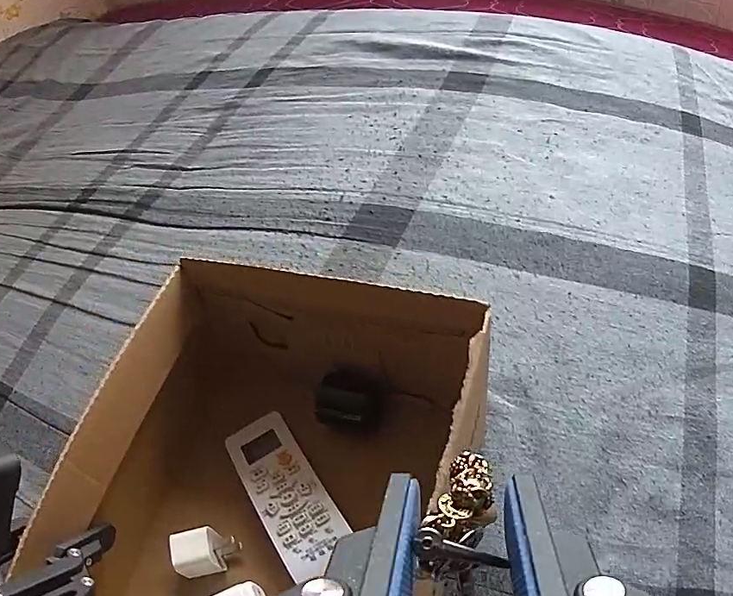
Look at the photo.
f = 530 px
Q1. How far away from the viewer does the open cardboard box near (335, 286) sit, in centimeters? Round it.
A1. Estimated at 32cm.

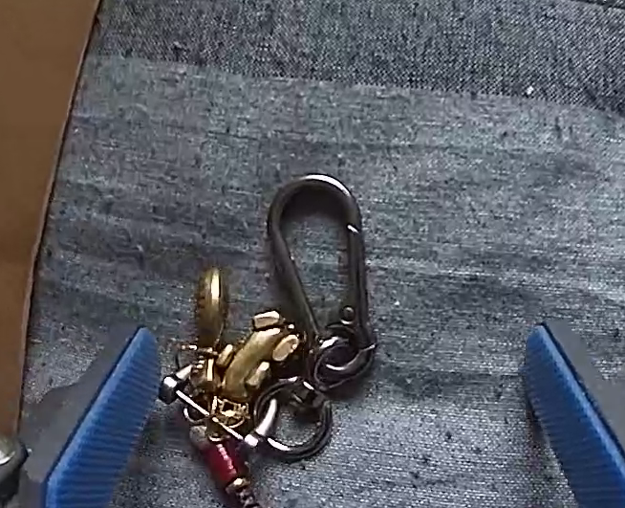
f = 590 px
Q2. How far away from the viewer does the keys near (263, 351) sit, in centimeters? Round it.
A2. Estimated at 13cm.

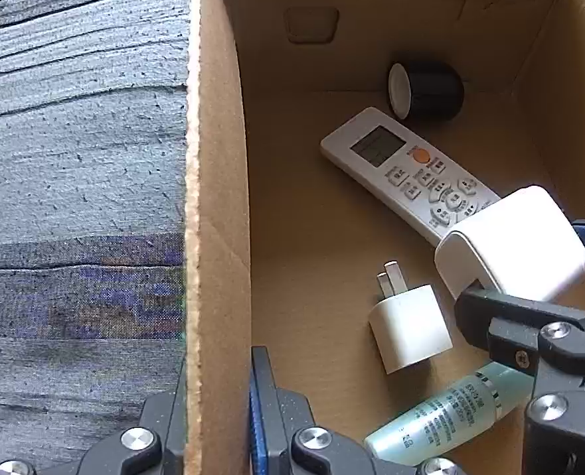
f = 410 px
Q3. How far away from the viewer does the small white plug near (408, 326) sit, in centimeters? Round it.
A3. Estimated at 16cm.

